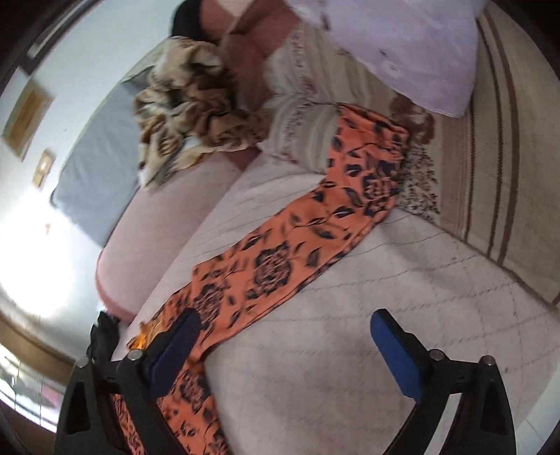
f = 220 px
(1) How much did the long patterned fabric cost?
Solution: Can't tell from the photo
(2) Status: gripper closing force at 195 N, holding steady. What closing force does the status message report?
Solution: The status message reports a closing force of 195 N.
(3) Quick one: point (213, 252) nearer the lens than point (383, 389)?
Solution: No.
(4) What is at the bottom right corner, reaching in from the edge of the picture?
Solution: A dark gripper finger
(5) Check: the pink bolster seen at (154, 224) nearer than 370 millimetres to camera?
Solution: No.
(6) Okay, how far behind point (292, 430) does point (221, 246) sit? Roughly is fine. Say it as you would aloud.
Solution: Two hundred thirteen millimetres.
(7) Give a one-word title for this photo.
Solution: Fabrics
